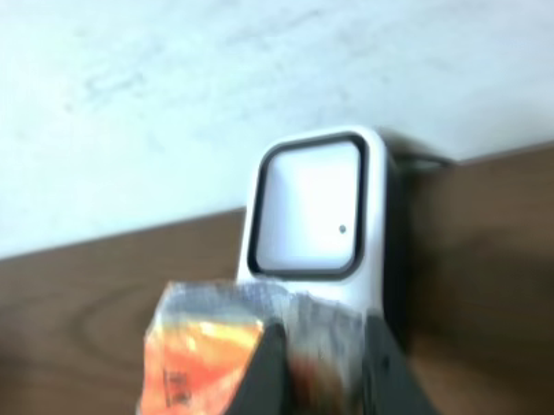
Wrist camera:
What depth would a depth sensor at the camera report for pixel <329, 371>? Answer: Maybe 3.2 inches.
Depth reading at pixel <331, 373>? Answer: Its depth is about 3.2 inches.
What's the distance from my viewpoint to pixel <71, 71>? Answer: Depth: 12.5 inches.
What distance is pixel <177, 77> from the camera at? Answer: It's about 11.8 inches away.
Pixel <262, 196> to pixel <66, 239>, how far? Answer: Best guess: 12.6 inches.
